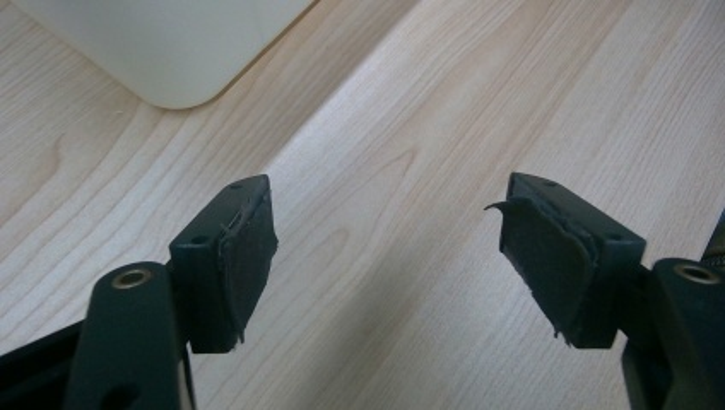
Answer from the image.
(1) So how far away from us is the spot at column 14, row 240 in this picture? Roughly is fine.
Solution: 6 inches
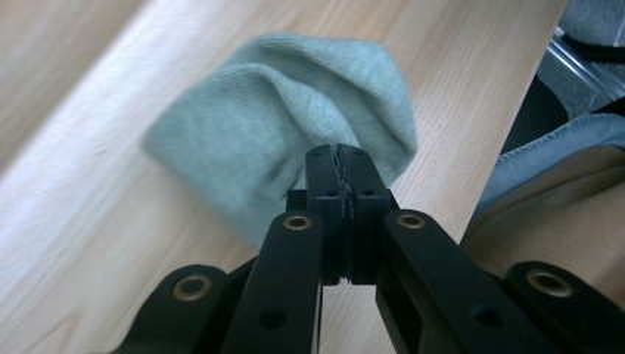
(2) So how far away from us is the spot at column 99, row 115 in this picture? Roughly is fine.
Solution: 5 inches
